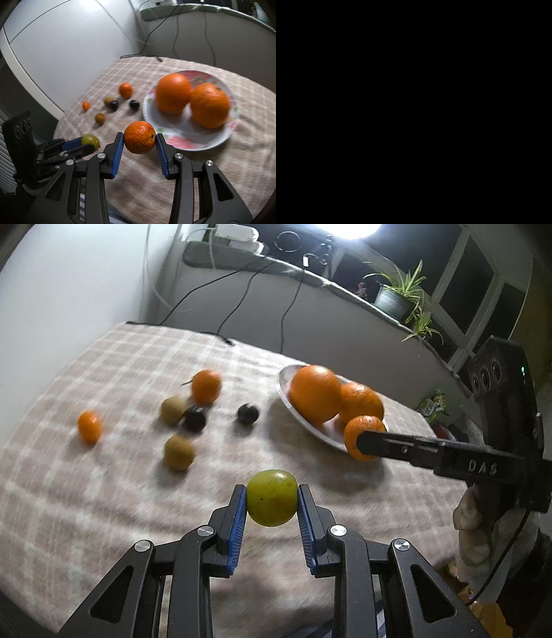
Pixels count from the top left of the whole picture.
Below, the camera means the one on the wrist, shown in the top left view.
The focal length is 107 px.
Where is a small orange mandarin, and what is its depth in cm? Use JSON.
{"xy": [139, 137], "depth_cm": 10.5}
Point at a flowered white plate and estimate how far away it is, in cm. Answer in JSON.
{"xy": [172, 136], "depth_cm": 15.2}
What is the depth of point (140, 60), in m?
0.375
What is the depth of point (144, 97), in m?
0.254
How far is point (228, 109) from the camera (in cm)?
11.0
